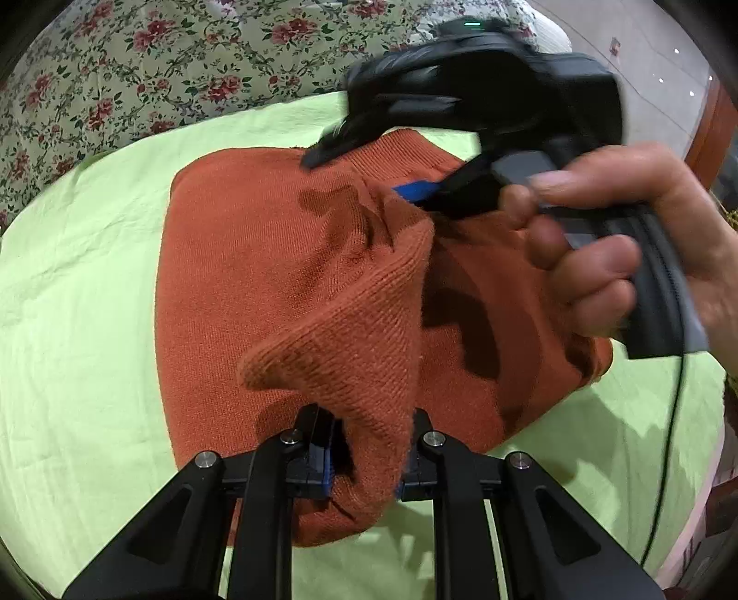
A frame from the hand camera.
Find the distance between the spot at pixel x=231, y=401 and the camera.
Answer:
0.110 metres
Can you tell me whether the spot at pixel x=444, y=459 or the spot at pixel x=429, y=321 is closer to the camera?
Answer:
The spot at pixel x=444, y=459
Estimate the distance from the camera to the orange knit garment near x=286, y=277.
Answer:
0.143 metres
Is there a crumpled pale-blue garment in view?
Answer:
No
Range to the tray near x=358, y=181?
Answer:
Not in this picture
